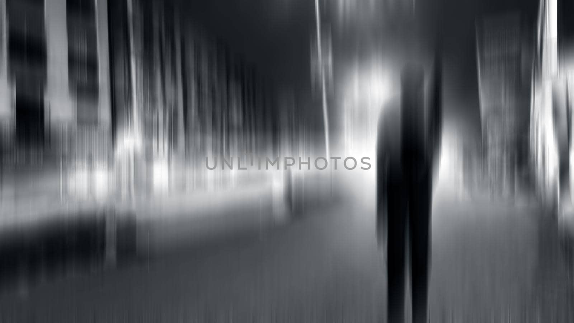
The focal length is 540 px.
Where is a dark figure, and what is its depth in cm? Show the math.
Location: (409, 187)
Edge pixels: (402, 321), (414, 68)
Size in pixels = √((414 − 402)² + (321 − 68)²) = 253 px
Physical size ≈ 160.0 cm
Distance from the camera = focal length × physical size / size in pixels = 540 × 160.0 / 253 = 341.5 cm
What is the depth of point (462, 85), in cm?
439.8
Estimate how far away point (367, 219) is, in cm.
439.3
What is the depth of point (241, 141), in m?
5.00
